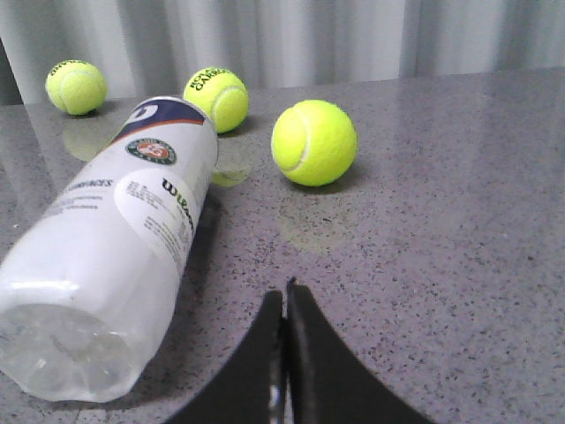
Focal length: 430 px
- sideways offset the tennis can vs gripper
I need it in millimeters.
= left by 69
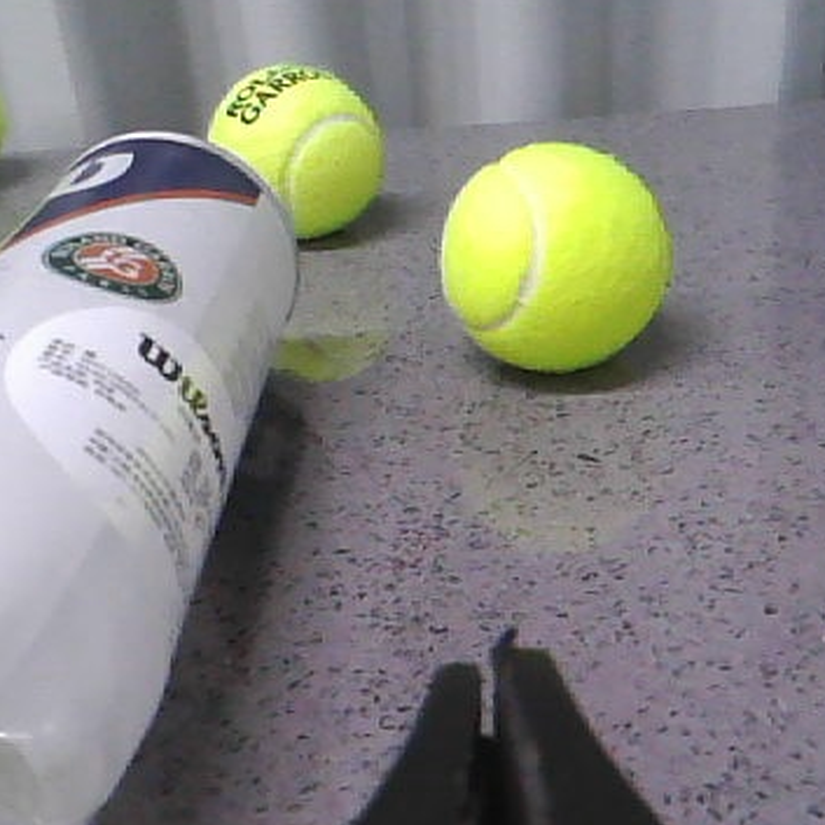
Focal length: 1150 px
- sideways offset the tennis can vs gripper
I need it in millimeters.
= left by 73
